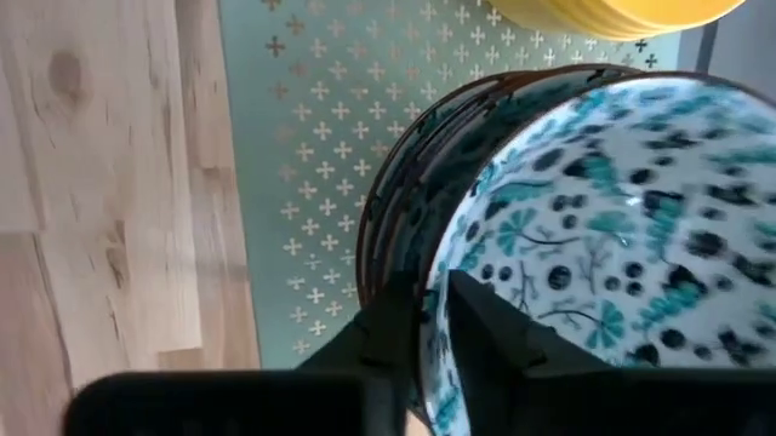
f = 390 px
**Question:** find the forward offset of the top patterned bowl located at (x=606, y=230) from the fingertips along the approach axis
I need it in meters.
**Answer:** about 0.038 m

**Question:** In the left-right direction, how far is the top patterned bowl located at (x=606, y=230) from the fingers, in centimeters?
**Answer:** 6.8 cm to the right

